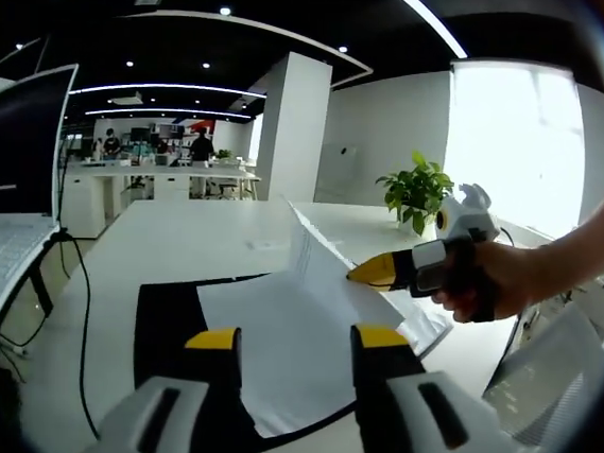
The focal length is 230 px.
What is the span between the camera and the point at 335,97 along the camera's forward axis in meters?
3.827

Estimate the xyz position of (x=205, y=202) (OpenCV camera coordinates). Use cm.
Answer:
(-46.2, -11.7, 99.9)

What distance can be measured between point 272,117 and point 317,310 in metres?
3.056

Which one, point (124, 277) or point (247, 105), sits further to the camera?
point (247, 105)

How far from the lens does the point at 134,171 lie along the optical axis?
80.25 inches

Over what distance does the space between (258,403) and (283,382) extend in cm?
4.2

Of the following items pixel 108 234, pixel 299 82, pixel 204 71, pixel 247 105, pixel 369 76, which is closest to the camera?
pixel 108 234

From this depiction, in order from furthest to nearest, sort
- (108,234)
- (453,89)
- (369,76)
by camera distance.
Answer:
(369,76), (453,89), (108,234)

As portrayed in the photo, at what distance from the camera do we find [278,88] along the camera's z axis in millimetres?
2706

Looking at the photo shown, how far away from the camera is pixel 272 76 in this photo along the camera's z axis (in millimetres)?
2872

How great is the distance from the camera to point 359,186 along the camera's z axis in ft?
11.098

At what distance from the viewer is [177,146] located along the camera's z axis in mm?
4295

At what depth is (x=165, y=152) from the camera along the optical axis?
386.1cm

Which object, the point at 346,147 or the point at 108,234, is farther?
the point at 346,147

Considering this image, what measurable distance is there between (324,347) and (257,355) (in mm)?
89

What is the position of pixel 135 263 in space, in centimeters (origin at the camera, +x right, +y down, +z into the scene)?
(-36.1, 8.2, 38.3)

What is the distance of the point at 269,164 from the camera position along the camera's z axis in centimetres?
295.4

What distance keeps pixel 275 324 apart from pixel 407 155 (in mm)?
2953

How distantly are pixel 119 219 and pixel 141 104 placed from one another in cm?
658.0

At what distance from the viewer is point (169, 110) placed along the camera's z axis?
16.863 feet

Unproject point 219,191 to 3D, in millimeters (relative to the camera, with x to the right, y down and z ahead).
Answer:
(-1666, -707, 4261)

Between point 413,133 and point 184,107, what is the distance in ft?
20.024
